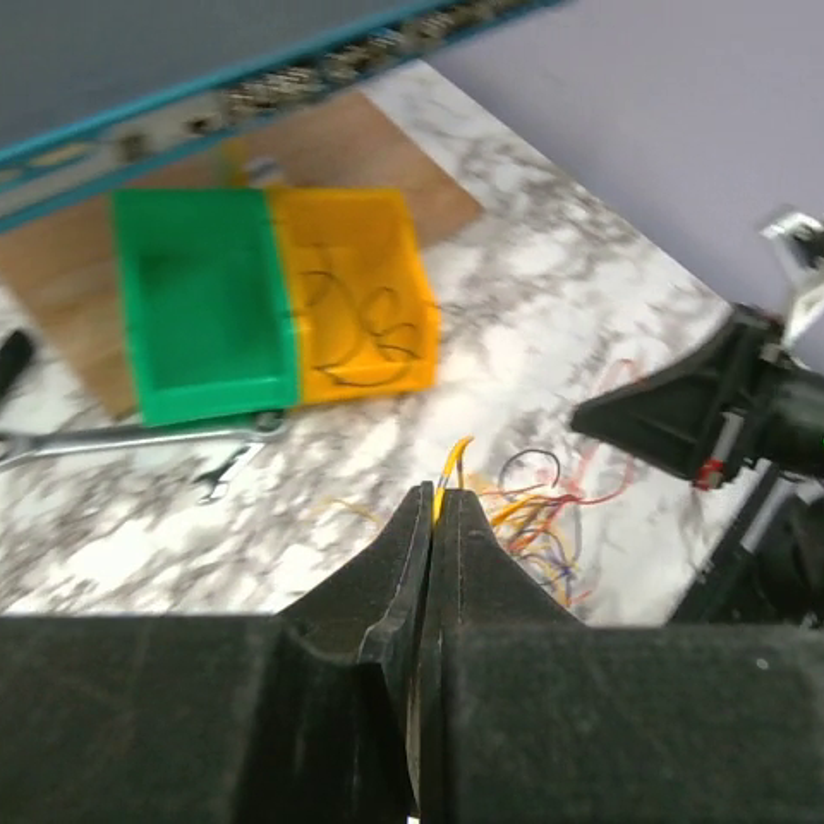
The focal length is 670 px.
<question>To grasp the yellow bin, what opening width is needed? Answer in cm. A rough figure will do. Digits only.</question>
<answer>12</answer>
<question>What distance separates the yellow bin from the camera? Answer in cm. A rough figure will do. Digits only.</question>
<answer>64</answer>
<question>Along the viewing direction, how far away is the wrench at (0, 450)? Answer in cm. A rough figure will do. Digits only.</question>
<answer>50</answer>
